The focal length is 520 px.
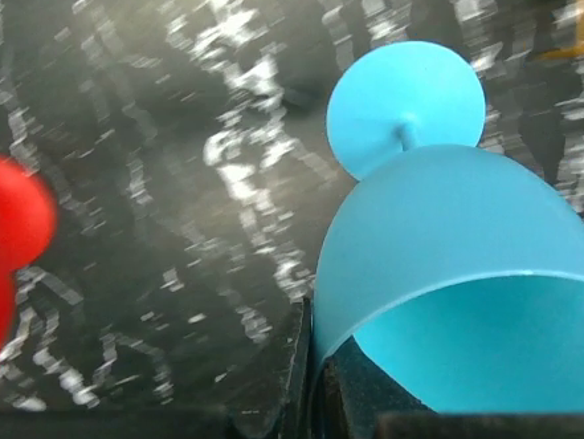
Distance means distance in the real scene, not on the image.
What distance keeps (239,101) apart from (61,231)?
0.141 metres

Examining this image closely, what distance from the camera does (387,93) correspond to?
0.239m

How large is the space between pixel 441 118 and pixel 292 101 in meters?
0.133

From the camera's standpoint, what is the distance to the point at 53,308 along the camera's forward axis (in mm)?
352

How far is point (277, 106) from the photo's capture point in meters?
0.350

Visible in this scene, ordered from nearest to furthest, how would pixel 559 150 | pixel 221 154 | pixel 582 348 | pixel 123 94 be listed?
pixel 582 348
pixel 123 94
pixel 221 154
pixel 559 150

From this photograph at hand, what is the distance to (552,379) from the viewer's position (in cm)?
13.3

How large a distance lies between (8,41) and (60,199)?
0.093 m

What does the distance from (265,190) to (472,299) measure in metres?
0.217

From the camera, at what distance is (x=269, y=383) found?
8.7cm

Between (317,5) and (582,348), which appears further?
(317,5)

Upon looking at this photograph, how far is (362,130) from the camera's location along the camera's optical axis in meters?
0.246

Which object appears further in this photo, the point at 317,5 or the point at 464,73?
the point at 317,5

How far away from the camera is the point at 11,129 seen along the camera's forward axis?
1.041ft

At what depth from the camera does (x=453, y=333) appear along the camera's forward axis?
0.524ft

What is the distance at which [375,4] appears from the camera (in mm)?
346

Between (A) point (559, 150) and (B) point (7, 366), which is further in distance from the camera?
(A) point (559, 150)

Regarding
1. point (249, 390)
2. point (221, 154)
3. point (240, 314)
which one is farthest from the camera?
point (240, 314)

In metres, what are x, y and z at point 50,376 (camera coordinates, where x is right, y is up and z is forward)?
(-0.168, -0.109, 0.364)

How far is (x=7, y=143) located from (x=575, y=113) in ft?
1.332

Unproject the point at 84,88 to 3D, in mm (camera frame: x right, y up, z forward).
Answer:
(-123, 78, 320)

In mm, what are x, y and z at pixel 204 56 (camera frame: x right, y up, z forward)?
(-54, 100, 331)

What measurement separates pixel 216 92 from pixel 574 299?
0.847 feet
